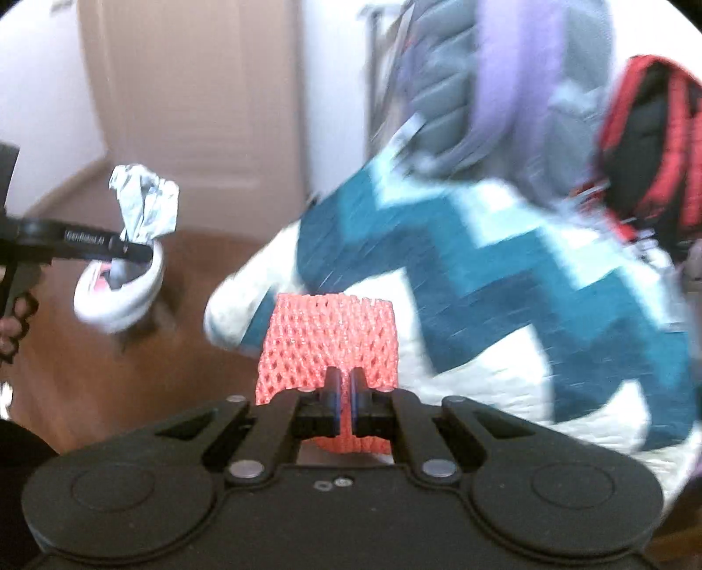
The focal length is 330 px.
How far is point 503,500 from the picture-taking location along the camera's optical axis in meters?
0.04

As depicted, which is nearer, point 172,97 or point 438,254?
point 438,254

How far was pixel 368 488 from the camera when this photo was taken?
52mm

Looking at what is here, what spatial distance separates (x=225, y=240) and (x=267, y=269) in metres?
0.71

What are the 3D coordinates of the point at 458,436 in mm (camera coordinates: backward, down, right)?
(-74, 35, 28)

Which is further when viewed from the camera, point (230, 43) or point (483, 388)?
point (230, 43)

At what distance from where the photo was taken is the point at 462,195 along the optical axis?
1.486ft

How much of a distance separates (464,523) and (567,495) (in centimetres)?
2.1

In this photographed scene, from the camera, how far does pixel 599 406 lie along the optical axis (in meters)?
0.24

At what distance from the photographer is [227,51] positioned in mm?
548

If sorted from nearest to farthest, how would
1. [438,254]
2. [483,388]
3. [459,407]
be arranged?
[459,407] → [483,388] → [438,254]

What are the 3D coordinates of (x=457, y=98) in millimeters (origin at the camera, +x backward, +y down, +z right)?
(-394, -294, 163)

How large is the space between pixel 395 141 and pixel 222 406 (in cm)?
55.5

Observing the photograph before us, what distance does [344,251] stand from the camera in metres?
0.36

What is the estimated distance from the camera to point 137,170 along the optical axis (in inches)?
9.39

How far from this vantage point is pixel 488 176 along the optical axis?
0.48 metres

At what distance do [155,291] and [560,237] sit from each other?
2.669 feet

